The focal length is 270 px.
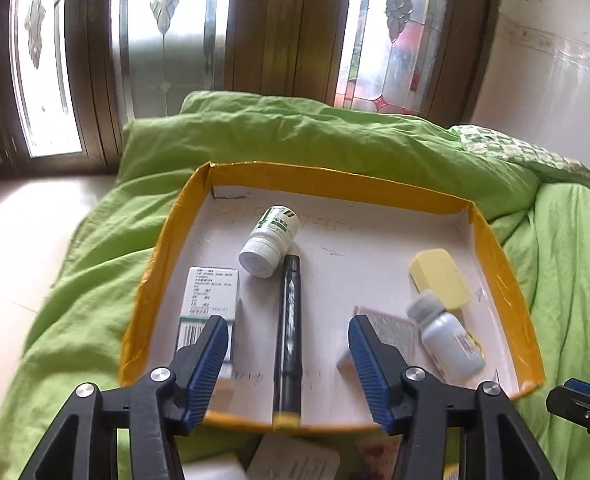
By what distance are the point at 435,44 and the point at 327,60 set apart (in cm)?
42.7

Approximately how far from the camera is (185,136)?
288mm

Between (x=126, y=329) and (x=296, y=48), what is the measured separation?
967mm

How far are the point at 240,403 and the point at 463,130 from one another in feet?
2.009

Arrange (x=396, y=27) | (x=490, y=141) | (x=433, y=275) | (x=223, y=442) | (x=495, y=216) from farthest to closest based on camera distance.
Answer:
(x=396, y=27)
(x=490, y=141)
(x=495, y=216)
(x=433, y=275)
(x=223, y=442)

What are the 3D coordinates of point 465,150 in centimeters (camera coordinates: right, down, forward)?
(30.6, -16.3, 40.1)

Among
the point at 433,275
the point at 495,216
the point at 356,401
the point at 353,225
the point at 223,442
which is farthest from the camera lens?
the point at 495,216

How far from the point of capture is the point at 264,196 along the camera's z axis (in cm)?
28.1

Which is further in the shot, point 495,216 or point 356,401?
point 495,216

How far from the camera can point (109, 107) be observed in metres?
0.896

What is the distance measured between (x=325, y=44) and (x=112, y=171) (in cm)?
112.5

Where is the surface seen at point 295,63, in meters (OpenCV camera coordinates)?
(0.004, -0.625, 0.823)

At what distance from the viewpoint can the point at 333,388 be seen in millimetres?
162

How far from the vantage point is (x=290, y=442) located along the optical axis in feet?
0.413

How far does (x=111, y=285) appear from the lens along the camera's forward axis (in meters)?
0.178

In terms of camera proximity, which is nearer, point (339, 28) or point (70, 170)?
point (339, 28)

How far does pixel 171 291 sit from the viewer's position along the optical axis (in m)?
0.185

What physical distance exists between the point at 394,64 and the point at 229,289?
3.348 ft

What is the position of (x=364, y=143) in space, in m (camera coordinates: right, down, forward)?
(0.086, -0.120, 0.317)

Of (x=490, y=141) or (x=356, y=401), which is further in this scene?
(x=490, y=141)

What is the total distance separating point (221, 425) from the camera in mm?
117

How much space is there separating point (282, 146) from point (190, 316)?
23.9cm

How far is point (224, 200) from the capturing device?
10.84 inches
